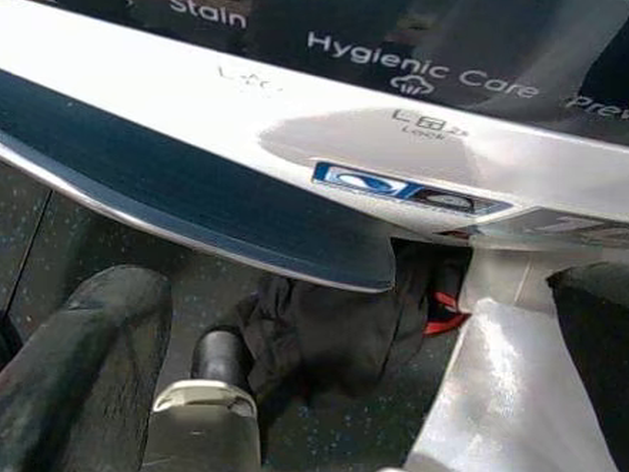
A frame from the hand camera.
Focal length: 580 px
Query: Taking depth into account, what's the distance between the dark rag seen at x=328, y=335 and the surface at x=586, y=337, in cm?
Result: They're about 50.9 cm apart.
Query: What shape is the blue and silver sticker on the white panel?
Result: A long, thin rectangle
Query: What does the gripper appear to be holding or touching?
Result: It appears to be touching a piece of black fabric.
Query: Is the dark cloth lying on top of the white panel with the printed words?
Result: No, the dark cloth is below the panel.
